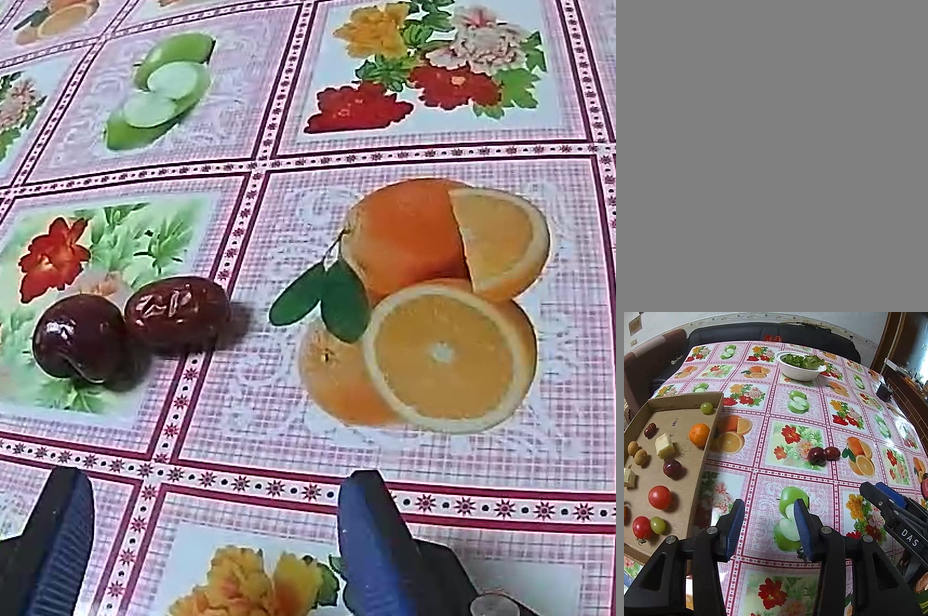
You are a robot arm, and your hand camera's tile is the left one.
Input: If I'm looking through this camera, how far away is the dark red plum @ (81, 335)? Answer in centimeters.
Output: About 19.5cm from the camera.
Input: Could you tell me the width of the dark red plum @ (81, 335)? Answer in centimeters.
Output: About 3.2cm.
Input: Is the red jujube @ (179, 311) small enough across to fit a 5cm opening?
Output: Yes.
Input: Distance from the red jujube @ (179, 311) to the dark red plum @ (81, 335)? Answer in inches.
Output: ~1.2in
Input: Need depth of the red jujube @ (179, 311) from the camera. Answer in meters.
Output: I'd estimate 0.192m.
